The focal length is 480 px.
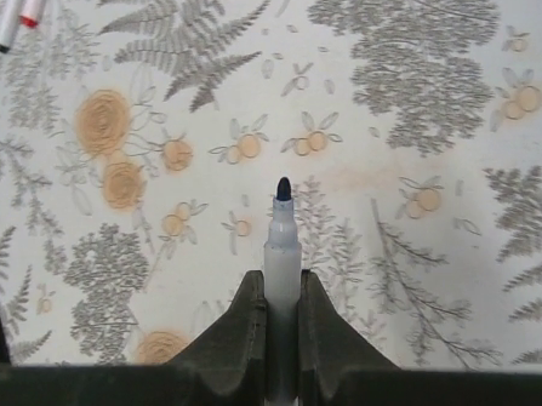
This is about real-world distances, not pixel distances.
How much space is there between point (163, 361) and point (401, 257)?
140 mm

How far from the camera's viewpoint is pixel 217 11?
10.42 inches

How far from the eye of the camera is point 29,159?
30.8 cm

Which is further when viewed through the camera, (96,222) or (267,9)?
(96,222)

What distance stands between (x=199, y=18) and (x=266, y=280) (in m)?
0.198

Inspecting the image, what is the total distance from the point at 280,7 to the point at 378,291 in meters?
0.152

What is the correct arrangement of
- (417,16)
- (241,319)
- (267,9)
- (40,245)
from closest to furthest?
(241,319) → (417,16) → (267,9) → (40,245)

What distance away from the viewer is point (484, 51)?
210 mm

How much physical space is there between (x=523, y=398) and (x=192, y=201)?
0.774 feet

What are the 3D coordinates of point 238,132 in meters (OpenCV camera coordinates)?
(-0.017, -0.037, 0.253)

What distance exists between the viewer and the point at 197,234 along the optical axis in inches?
10.10

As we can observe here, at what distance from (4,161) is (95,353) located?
0.140 m

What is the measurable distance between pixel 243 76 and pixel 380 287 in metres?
0.129

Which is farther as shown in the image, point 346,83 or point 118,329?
point 118,329

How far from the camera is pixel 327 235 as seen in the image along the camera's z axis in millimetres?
229

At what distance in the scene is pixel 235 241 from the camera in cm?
24.7

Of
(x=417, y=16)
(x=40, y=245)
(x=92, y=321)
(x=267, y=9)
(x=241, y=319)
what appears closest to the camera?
(x=241, y=319)

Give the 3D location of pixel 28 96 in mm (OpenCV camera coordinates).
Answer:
(-155, -68, 313)

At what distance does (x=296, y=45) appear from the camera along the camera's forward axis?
245 mm

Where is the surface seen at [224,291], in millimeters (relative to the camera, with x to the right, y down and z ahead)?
(-24, 46, 247)

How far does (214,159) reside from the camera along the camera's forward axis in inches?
10.11

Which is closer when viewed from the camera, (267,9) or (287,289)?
(287,289)

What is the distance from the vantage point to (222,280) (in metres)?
0.248
